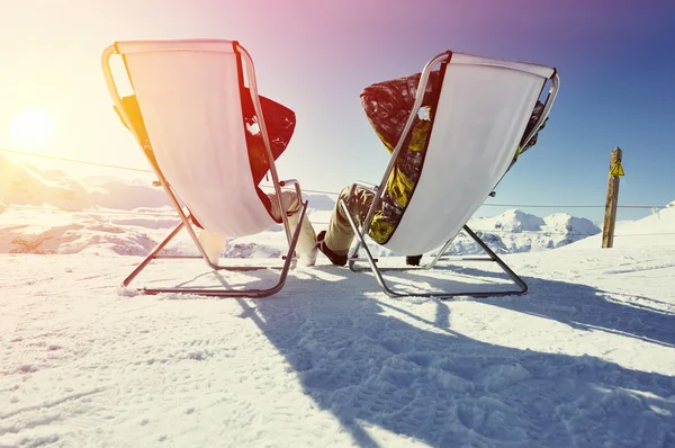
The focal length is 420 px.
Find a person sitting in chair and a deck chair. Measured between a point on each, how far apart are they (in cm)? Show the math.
Person sitting in chair: at (405, 169), depth ≈ 169.1 cm
Deck chair: at (201, 143), depth ≈ 157.5 cm
Difference across the image ≈ 78.7 cm
Depth difference = 169.1 - 157.5 = 11.6 cm
Distance = √(difference across the image² + depth difference²) = √(78.7² + 11.6²) = 79.6 cm
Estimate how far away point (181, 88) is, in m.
1.487
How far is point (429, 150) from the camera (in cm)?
157.9
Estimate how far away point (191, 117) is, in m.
1.531
